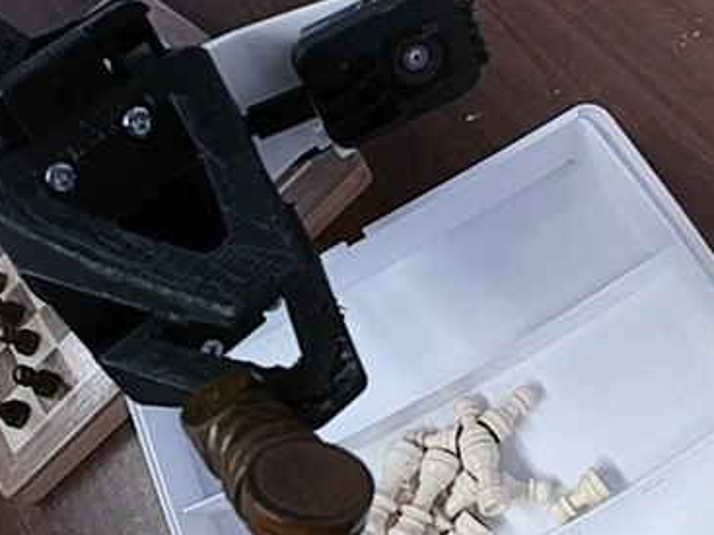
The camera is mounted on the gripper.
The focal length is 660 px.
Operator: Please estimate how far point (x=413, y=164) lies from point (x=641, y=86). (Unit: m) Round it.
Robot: Approximately 0.14 metres
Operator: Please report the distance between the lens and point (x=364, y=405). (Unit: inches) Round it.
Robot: Approximately 13 inches
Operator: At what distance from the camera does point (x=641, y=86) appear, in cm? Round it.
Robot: Approximately 35 centimetres
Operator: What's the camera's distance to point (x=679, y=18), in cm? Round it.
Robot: Approximately 36 centimetres
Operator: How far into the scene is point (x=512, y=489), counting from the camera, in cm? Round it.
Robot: Approximately 28 centimetres
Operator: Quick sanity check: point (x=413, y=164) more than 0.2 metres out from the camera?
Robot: Yes
